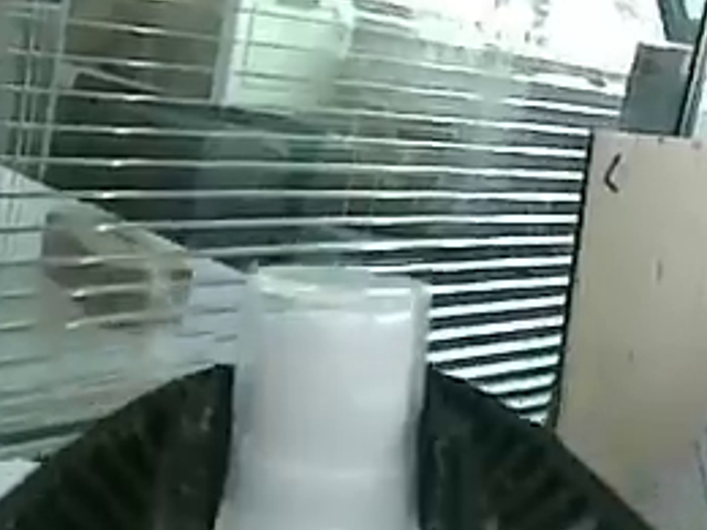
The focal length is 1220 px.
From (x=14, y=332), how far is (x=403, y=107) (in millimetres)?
342

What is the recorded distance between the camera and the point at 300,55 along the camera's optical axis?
0.833 meters

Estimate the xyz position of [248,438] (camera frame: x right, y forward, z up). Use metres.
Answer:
(-0.011, 0.130, -0.018)

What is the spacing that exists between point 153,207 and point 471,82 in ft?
1.009

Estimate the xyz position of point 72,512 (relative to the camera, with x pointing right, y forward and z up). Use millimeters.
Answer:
(-23, 104, -21)

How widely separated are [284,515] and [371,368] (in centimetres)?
1.8

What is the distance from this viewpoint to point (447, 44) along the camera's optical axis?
93.4cm

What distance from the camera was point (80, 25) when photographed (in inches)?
27.92

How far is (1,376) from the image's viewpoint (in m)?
0.748

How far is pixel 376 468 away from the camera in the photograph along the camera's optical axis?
128 millimetres

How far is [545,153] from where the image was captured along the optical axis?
106.4 cm

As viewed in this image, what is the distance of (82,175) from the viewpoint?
2.439ft

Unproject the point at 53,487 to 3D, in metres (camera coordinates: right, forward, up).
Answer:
(-0.026, 0.106, -0.019)

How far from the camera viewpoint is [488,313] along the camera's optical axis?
1.073 metres

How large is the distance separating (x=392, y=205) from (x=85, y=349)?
27.9cm

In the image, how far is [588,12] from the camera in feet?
3.421
